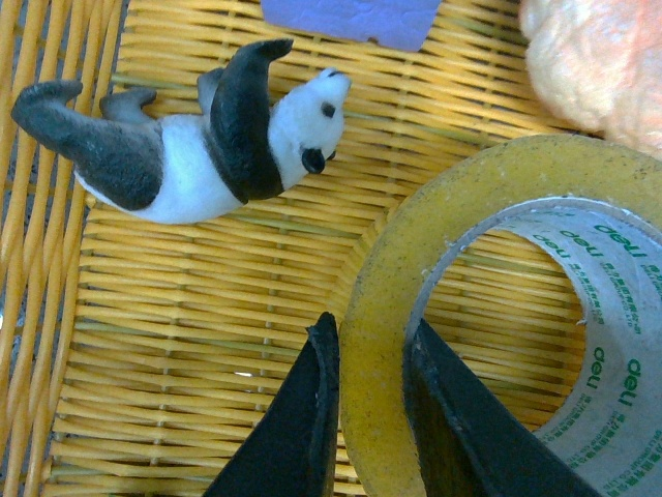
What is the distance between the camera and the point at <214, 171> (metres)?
0.116 m.
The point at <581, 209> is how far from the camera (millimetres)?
97 mm.
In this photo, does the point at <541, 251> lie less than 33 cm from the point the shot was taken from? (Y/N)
Y.
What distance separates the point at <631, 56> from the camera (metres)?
0.113 m.
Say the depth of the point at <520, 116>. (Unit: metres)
0.154 m.
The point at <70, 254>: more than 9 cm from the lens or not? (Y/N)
Y.
